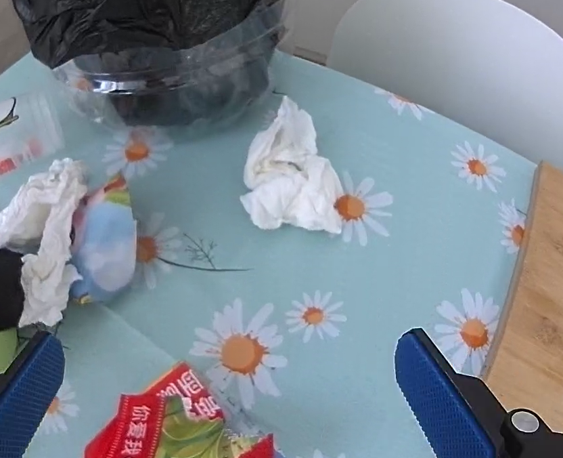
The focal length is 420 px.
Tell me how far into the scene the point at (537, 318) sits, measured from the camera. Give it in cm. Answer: about 25.1 centimetres
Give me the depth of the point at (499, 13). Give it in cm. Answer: about 39.7 centimetres
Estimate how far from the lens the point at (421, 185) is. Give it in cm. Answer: about 33.0 centimetres
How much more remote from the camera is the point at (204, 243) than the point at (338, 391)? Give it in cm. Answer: about 5.2 centimetres
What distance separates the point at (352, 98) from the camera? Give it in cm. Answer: about 38.4 centimetres
